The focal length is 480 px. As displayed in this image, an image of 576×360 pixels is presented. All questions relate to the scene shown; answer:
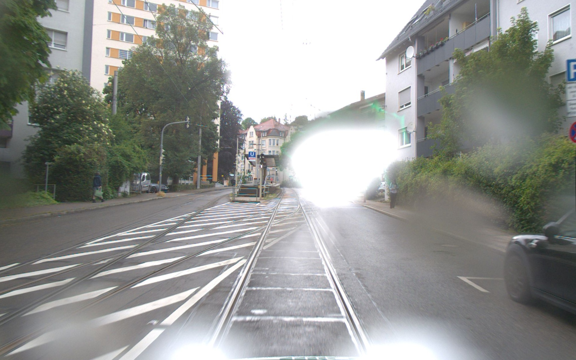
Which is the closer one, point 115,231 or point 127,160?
point 115,231

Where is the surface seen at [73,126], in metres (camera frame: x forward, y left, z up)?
(30.14, 13.67, 3.01)

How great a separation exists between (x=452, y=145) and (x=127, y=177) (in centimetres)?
2201

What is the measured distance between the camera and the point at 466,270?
891 centimetres

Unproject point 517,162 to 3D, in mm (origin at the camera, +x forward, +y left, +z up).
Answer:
(14741, -6829, 424)

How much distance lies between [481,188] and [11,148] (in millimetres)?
30508

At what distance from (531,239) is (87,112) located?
96.3 feet

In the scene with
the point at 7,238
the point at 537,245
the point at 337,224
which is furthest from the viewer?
the point at 337,224

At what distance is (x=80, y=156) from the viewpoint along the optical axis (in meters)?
27.6

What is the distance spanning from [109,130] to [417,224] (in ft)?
70.1

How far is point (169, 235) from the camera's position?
13056 mm

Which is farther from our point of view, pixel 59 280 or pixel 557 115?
pixel 557 115

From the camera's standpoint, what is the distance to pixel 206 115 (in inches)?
2071

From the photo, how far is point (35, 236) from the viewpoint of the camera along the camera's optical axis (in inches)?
497

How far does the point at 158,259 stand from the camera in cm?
908

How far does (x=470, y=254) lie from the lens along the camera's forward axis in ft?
36.0

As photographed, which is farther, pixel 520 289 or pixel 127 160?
pixel 127 160

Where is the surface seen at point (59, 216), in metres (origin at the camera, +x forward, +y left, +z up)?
(19.84, 9.56, -1.54)

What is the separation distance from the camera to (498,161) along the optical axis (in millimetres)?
16312

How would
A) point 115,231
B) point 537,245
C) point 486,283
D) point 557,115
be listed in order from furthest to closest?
point 557,115 → point 115,231 → point 486,283 → point 537,245

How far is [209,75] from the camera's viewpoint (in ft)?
172

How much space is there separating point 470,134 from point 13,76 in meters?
20.0

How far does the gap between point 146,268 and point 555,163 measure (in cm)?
1042
